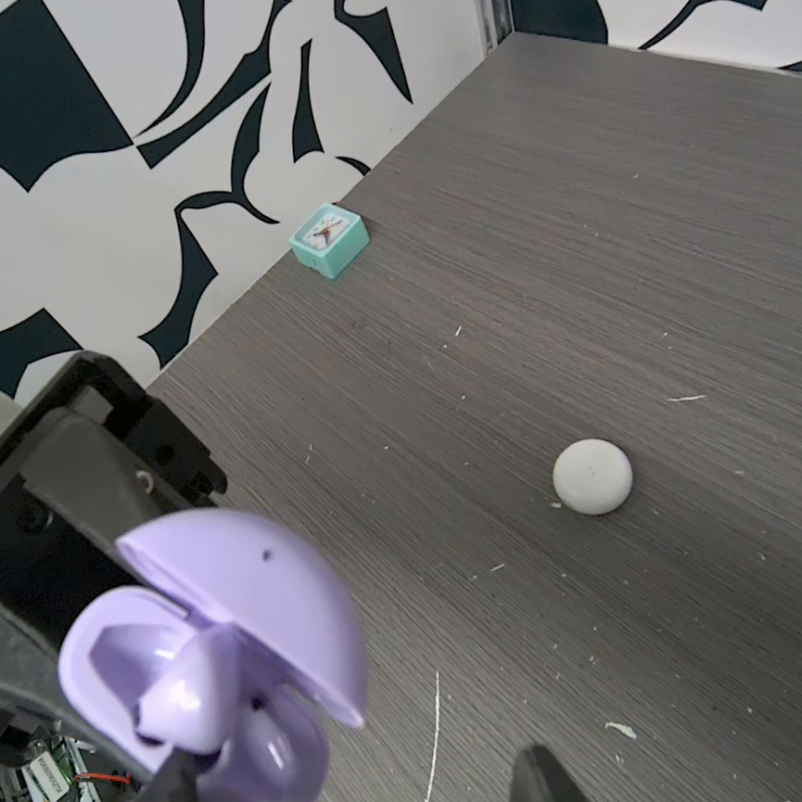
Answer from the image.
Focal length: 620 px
### Width of the closed white round case greater than 4.1 centimetres?
1. No 2. Yes
2

### Nearer to camera: the earbud, or the closed white round case?
1. the closed white round case 2. the earbud
2

